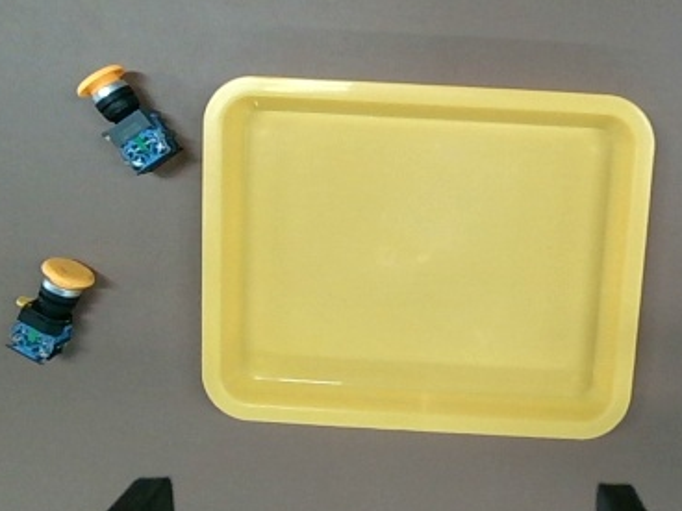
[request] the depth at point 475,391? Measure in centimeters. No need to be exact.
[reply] 57
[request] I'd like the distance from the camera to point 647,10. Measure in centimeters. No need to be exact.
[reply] 51
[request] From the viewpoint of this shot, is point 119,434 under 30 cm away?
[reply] nope
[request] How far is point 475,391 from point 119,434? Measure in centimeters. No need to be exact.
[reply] 30
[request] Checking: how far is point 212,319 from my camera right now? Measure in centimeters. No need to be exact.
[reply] 57
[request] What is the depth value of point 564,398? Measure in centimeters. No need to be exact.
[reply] 56
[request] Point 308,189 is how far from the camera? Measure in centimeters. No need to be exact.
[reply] 57
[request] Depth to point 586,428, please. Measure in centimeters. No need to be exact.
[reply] 54
